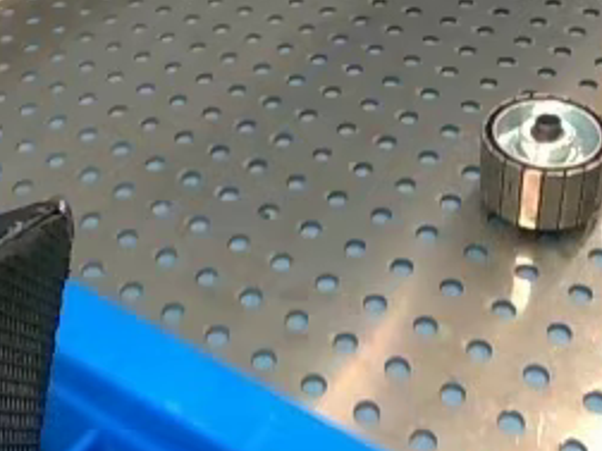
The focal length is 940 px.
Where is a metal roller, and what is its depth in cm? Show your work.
Position in the image: (545, 146)
Opposite edges: (540, 231), (550, 95)
Apparent size = sqrt((550 - 540)^2 + (231 - 95)^2) = 136 px
Real size: about 4.0 cm
Distance = focal length * real size / apparent size = 940 * 4.0 / 136 = 27.6 cm
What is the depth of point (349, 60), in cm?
33.9
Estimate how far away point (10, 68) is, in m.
0.350
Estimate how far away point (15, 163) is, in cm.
30.3
